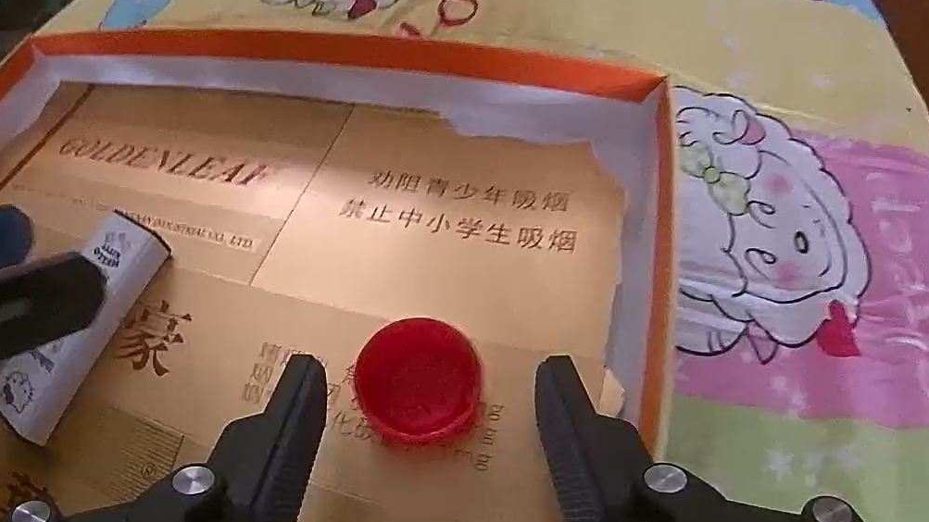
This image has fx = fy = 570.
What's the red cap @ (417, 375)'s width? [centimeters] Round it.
3 cm
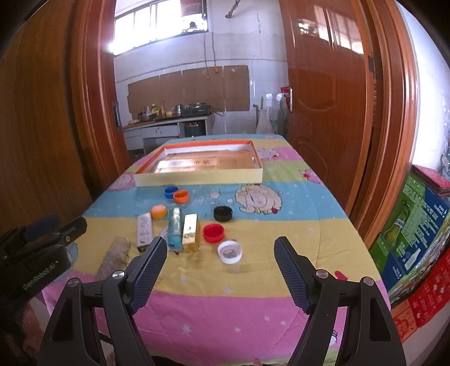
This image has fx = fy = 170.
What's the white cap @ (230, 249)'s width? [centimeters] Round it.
3 cm
